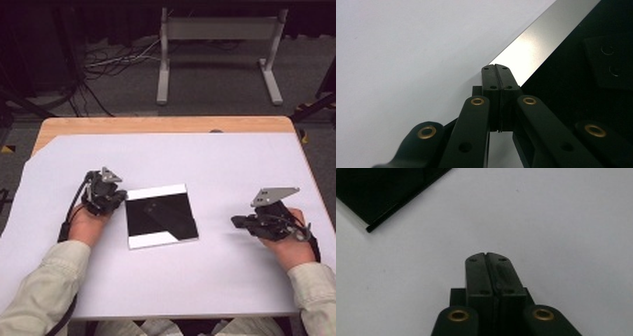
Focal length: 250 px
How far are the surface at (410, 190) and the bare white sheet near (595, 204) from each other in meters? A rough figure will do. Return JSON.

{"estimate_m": 0.12}

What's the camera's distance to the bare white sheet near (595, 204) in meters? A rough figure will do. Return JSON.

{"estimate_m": 0.17}

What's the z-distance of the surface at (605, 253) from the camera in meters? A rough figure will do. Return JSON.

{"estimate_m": 0.15}

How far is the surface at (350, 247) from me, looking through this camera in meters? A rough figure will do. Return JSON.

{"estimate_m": 0.15}

